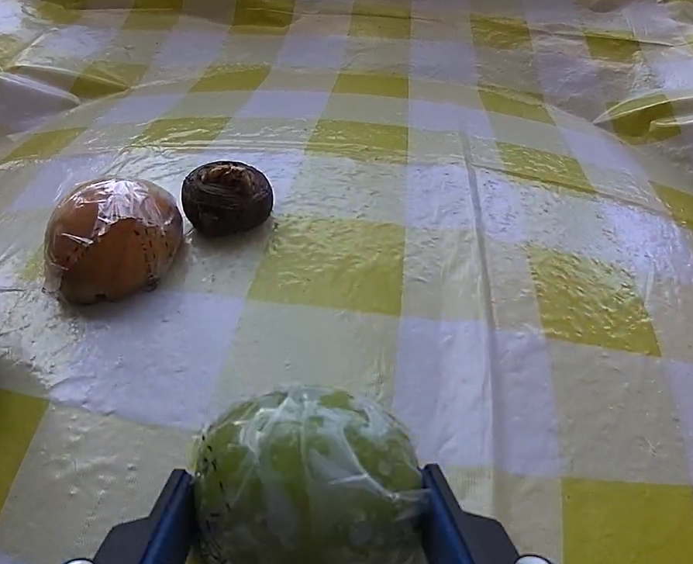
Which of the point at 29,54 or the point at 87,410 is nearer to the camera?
the point at 87,410

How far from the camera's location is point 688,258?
0.216 metres

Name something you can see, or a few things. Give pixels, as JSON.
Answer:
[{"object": "orange film-wrapped fruit", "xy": [114, 247]}]

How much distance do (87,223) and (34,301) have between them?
0.148 feet

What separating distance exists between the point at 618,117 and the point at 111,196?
0.369 m

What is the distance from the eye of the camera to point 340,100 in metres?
0.324

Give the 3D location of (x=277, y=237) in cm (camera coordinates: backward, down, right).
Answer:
(-20.1, -1.9, -2.9)

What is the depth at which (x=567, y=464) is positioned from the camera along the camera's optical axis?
128 mm

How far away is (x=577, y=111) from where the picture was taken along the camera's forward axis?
1.146 feet

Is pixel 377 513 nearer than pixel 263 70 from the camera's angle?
Yes

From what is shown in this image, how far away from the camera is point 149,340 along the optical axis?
15.8cm

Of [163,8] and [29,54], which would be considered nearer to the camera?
[29,54]

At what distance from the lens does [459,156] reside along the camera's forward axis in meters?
0.264

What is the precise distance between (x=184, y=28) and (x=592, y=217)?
39.6 cm

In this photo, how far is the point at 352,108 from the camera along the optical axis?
31.3cm

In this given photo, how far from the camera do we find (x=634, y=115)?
0.323 m

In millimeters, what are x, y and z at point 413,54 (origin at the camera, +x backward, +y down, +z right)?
(-386, -201, 61)

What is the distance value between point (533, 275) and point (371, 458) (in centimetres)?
12.8
